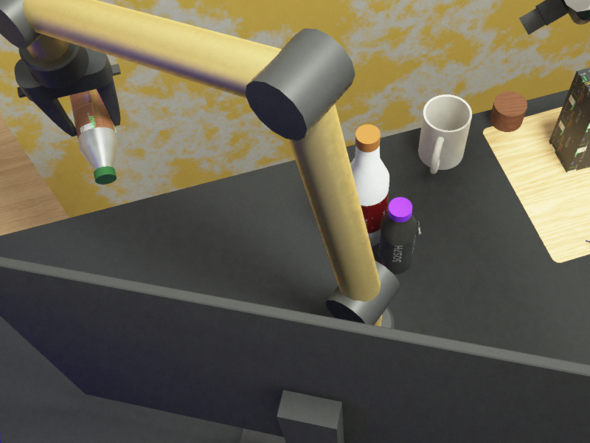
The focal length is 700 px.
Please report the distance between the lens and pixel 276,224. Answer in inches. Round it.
About 42 inches from the camera.
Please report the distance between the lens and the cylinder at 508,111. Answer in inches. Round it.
About 43 inches from the camera.
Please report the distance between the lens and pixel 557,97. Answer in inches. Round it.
About 45 inches from the camera.
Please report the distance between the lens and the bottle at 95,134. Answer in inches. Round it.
About 39 inches from the camera.
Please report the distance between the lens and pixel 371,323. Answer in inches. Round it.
About 33 inches from the camera.
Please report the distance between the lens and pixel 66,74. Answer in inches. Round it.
About 33 inches from the camera.
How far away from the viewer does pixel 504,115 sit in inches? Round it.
It's about 43 inches away.
